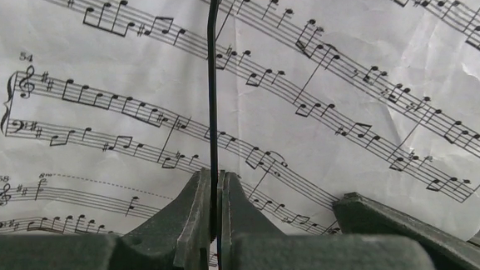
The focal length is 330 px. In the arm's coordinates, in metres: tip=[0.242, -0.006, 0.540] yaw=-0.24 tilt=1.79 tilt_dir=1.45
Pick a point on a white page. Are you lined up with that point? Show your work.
White page: pixel (310, 134)
Spot straight below the gripper: (216, 179)
Error right in the picture ≈ 0.026 m
Error up in the picture ≈ 0.005 m
Picture right, in the arm's axes = (cos(yaw), sin(yaw)) = (cos(-0.24), sin(-0.24)) = (0.971, -0.238)
Picture up, in the arm's axes = (-sin(yaw), cos(yaw)) = (0.238, 0.971)
Move = error right × picture right + error up × picture up = 0.026 × (0.971, -0.238) + 0.005 × (0.238, 0.971) = (0.026, -0.001) m
Goal = tip + move = (0.242, -0.006) + (0.026, -0.001) = (0.268, -0.007) m
Length of the move = √(0.026² + (-0.001)²) = 0.026 m
Lined up (within 0.02 m)? 0.026 ≥ 0.02, so no
